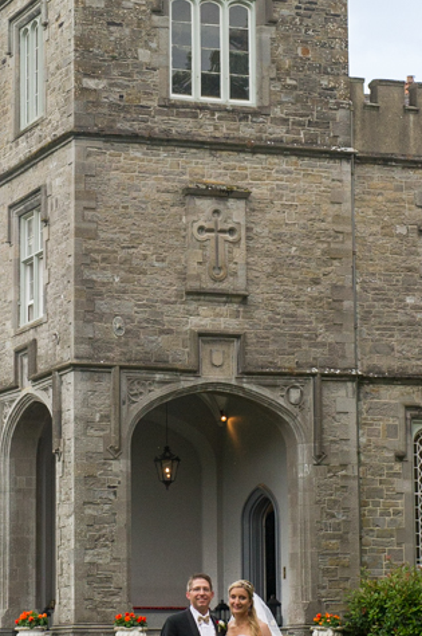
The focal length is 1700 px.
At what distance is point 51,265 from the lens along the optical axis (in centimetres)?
2671

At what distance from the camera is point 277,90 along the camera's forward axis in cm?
2731

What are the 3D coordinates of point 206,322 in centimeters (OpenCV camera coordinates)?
(-6, 7, 2633)

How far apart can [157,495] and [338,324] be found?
492 cm

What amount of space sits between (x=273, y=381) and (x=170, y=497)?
422 centimetres

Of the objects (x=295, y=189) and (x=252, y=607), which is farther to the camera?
(x=295, y=189)

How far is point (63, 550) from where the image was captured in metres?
25.6

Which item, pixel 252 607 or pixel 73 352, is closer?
pixel 252 607

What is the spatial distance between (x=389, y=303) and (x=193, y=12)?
566cm

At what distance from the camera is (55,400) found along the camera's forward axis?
26.2 metres

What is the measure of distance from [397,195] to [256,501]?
223 inches

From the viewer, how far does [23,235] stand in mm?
28261

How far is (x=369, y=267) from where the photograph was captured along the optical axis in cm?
2753

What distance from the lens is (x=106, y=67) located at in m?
26.4

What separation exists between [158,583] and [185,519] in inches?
52.0

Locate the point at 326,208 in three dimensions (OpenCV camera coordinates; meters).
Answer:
(1.86, -1.76, 27.36)

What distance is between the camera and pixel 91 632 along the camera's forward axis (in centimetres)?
2499

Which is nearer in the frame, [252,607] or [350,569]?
[252,607]

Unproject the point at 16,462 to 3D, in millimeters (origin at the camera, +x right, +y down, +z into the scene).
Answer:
(-3277, 2427, 28750)

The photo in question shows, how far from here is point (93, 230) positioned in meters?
26.0

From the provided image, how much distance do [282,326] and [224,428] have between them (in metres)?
3.84
